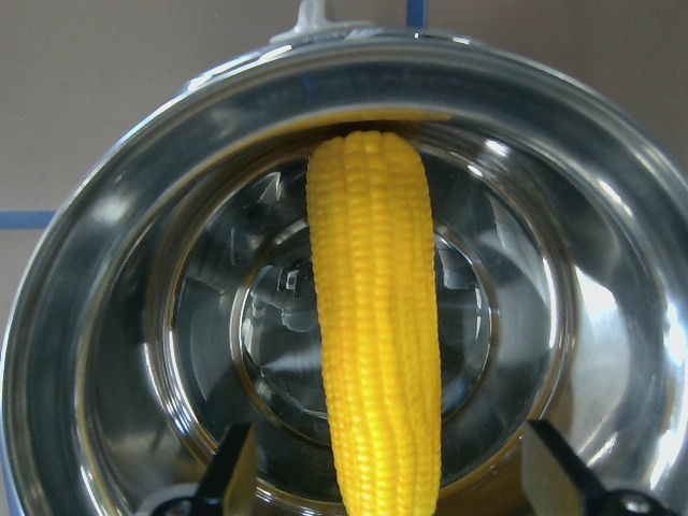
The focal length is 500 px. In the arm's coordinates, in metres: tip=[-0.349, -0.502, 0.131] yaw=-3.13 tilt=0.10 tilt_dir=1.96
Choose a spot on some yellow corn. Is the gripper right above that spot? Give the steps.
Yellow corn: at (367, 185)
Where the gripper would land: (378, 405)
Offset right in the picture ≈ -0.004 m
Offset up in the picture ≈ 0.079 m
Picture right, in the arm's axes = (cos(yaw), sin(yaw)) = (cos(-3.13), sin(-3.13)) = (-1.000, -0.012)
Picture up, in the arm's axes = (-sin(yaw), cos(yaw)) = (0.012, -1.000)
Move = offset right · picture right + offset up · picture up = -0.004 · (-1.000, -0.012) + 0.079 · (0.012, -1.000) = (0.005, -0.079) m
New position = tip + move = (-0.349, -0.502) + (0.005, -0.079) = (-0.344, -0.581) m
Distance to move = √(0.005² + (-0.079)²) = 0.079 m
Lined up (within 0.02 m)? 0.079 ≥ 0.02, so no
